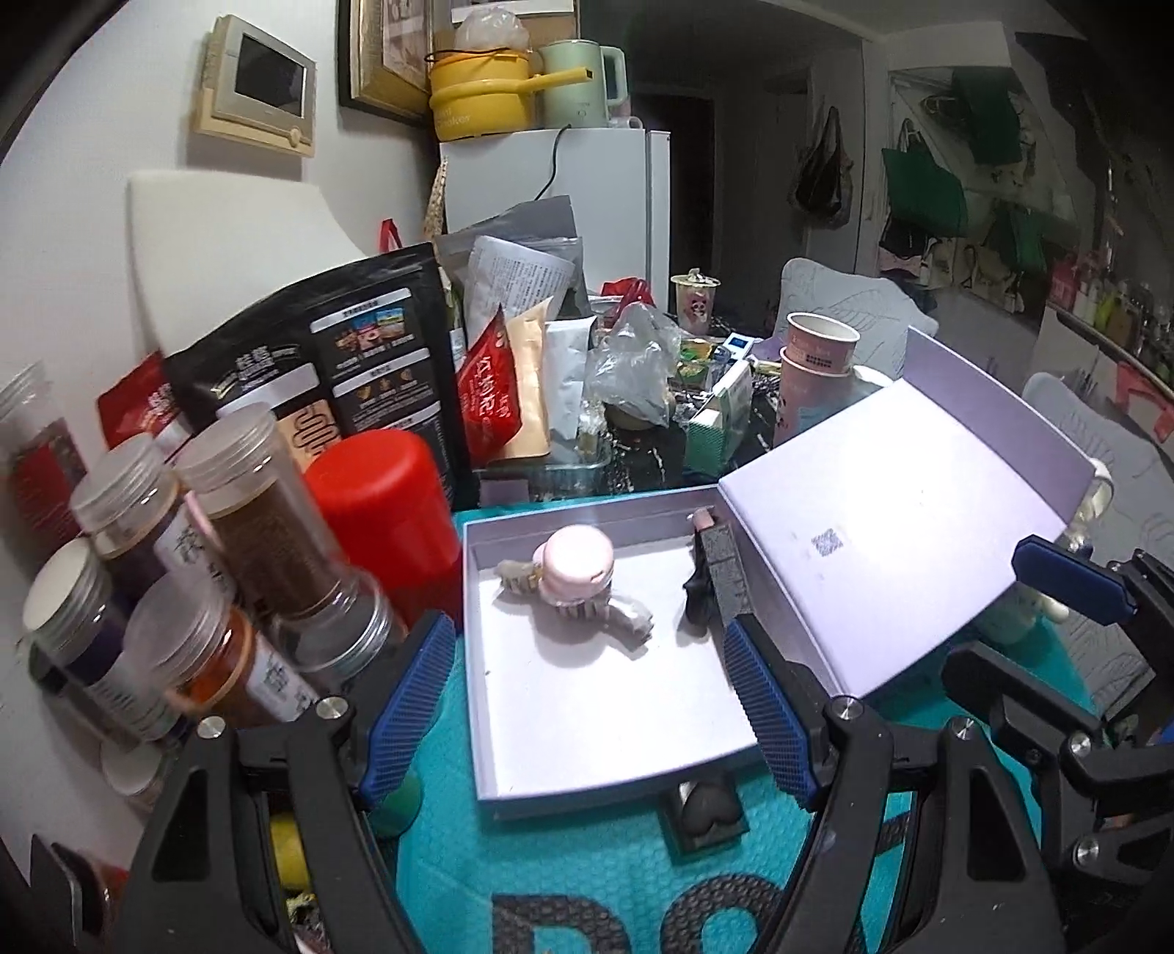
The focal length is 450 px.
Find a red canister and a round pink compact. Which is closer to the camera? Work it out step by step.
Red canister: pixel (376, 488), depth ≈ 25.3 cm
Round pink compact: pixel (577, 561), depth ≈ 30.3 cm
Comparison: 25.3 < 30.3
Answer: red canister
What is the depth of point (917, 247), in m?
1.315
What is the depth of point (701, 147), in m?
2.743
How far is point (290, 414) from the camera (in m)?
0.290
